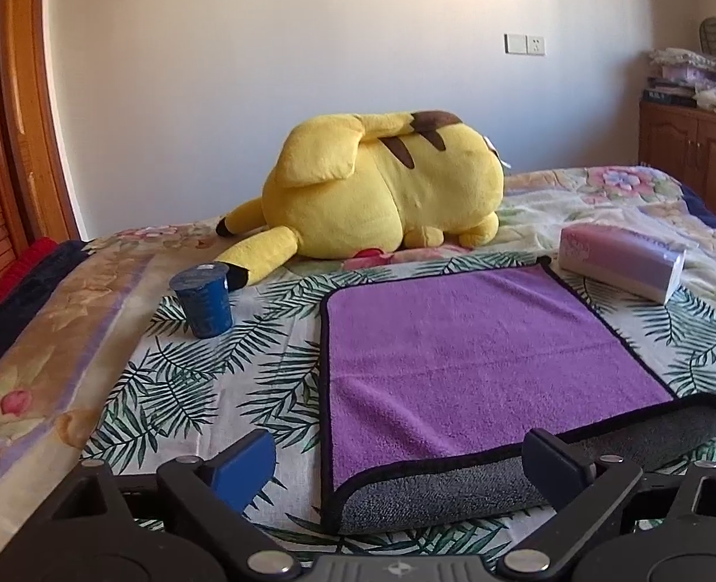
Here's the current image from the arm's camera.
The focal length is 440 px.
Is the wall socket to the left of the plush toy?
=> No, it's to the right.
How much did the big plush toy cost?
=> Can't tell from the photo.
Estimate how far from the lens the spot at pixel [44, 427] is. Measure in millimeters. A rough figure will do.
=> 344
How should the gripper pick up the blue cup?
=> Grip it gently around its sides and keep it upright in case there is something inside.
does the camera sit more than 330 mm from the blue cup at [204, 304]
=> yes
